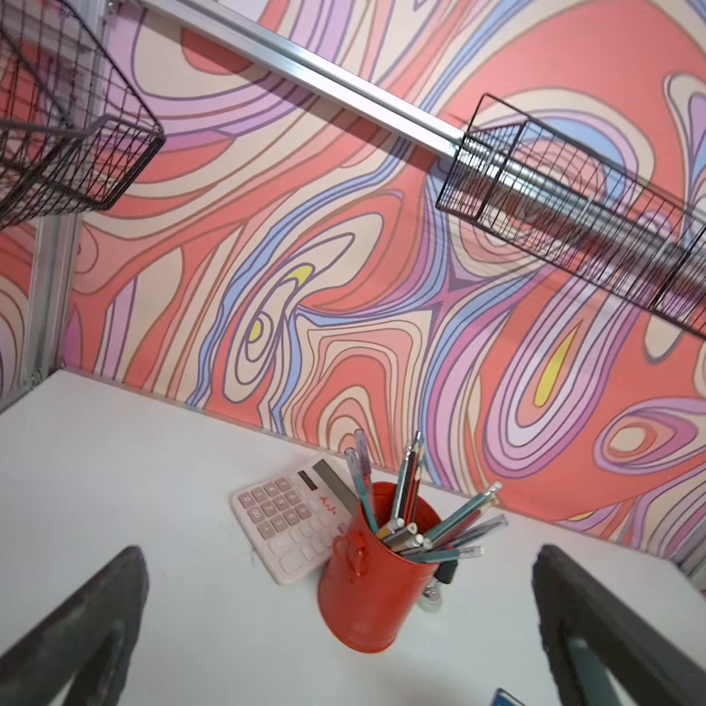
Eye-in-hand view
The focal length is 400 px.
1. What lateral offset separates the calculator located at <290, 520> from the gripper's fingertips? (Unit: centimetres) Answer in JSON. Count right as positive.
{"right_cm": -5.2}
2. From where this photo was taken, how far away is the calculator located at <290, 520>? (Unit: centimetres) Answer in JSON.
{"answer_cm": 44.9}
